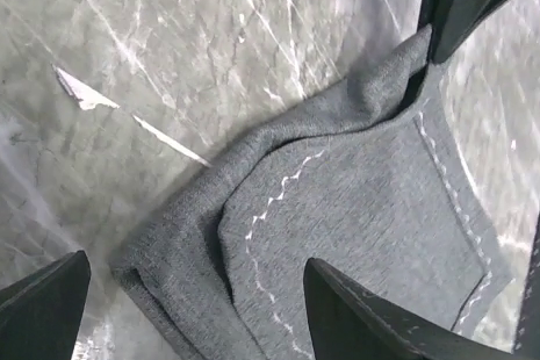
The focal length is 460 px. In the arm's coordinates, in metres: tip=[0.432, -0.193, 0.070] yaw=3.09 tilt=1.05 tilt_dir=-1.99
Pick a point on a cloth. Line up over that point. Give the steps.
Cloth: pixel (351, 181)
Going straight down, the gripper lands at: (132, 260)
Error right in the picture ≈ 0.140 m
Error up in the picture ≈ 0.045 m
Picture right, in the arm's axes = (cos(yaw), sin(yaw)) = (cos(3.09), sin(3.09)) = (-0.999, 0.052)
Picture up, in the arm's axes = (-sin(yaw), cos(yaw)) = (-0.052, -0.999)
Move = error right · picture right + error up · picture up = 0.140 · (-0.999, 0.052) + 0.045 · (-0.052, -0.999) = (-0.142, -0.038) m
Goal = tip + move = (0.432, -0.193) + (-0.142, -0.038) = (0.290, -0.231) m
Distance to move = √((-0.142)² + (-0.038)²) = 0.147 m
Lined up before the move (within 0.02 m)? 0.147 ≥ 0.02, so no
